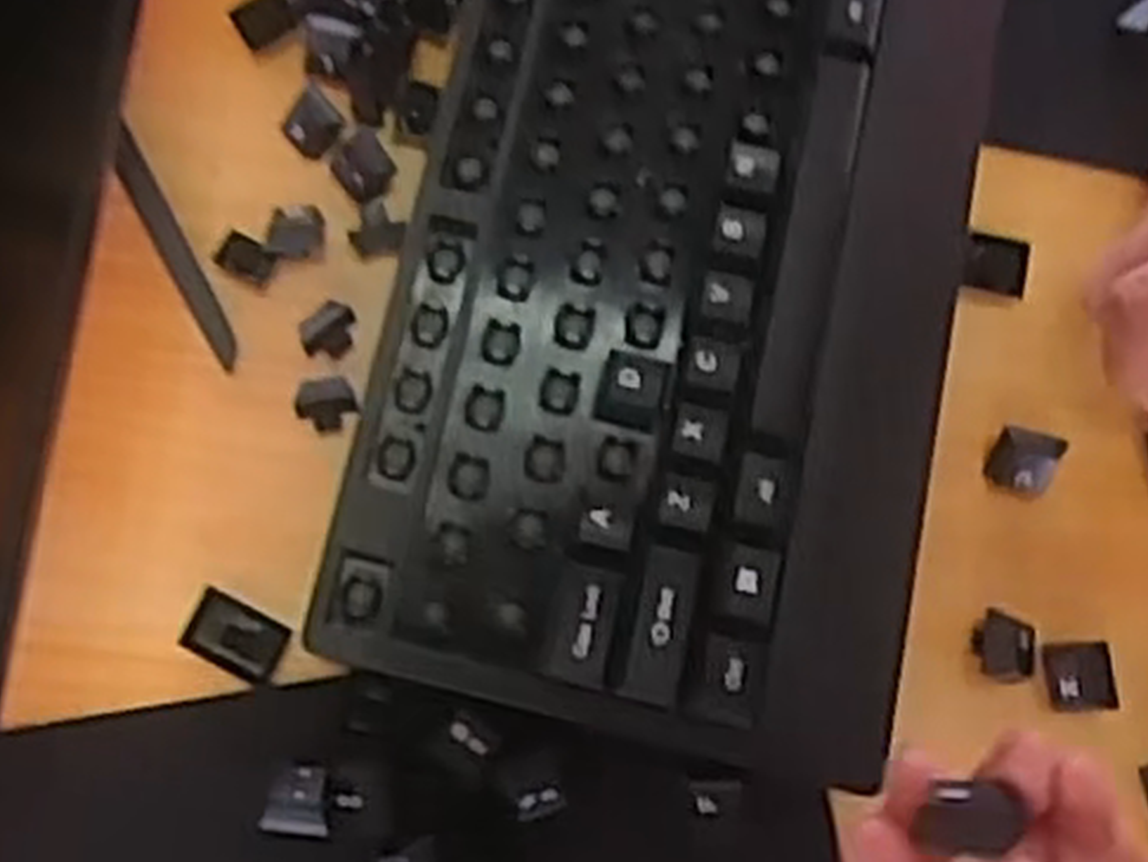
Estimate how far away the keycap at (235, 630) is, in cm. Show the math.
Edges: (190, 614), (281, 664)
Real size ≈ 2.8 cm
Size in the image = √((281 − 190)² + (664 − 614)²) = 104 px
Focal length ≈ 1490 px
Distance = focal length × real size / size in the image = 1490 × 2.8 / 104 = 40.1 cm
